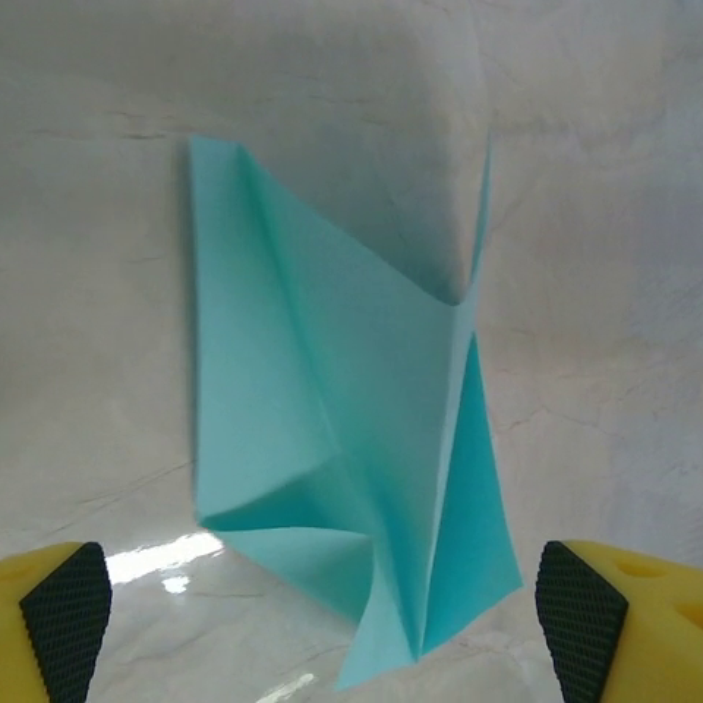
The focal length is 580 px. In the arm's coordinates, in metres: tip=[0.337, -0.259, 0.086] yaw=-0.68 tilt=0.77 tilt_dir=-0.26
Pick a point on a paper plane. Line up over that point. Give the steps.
Paper plane: at (340, 440)
Going straight down, the gripper lands at: (143, 466)
Error right in the image ~ 0.063 m
Error up in the image ~ -0.007 m (as if seen from straight overhead; perspective puts the point's pixel above the landing spot)
Image right, in the arm's axes = (cos(yaw), sin(yaw)) = (cos(-0.68), sin(-0.68)) = (0.778, -0.629)
Image up, in the arm's axes = (-sin(yaw), cos(yaw)) = (0.629, 0.778)
Move = error right * image right + error up * image up = 0.063 * (0.778, -0.629) + (-0.007) * (0.629, 0.778) = (0.045, -0.045) m
New position = tip + move = (0.337, -0.259) + (0.045, -0.045) = (0.382, -0.304) m
Distance to move = sqrt(0.045**2 + (-0.045)**2) = 0.064 m
Lined up before moving (within 0.02 m)? 0.064 >= 0.02, so no
